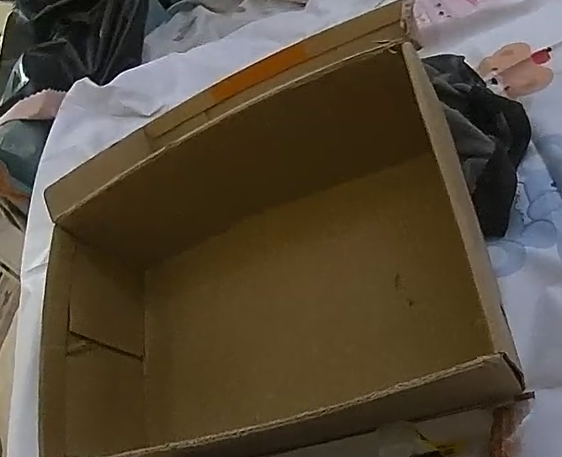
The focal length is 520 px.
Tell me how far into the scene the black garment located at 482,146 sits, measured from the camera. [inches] That's 12 in.
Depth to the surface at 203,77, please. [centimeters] Close to 79 cm.
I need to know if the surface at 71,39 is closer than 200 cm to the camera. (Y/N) Y.
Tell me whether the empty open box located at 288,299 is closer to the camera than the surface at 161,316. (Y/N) Y.
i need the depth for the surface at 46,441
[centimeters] About 29 cm.
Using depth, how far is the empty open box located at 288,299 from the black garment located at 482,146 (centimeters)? Straight line: 16 cm.
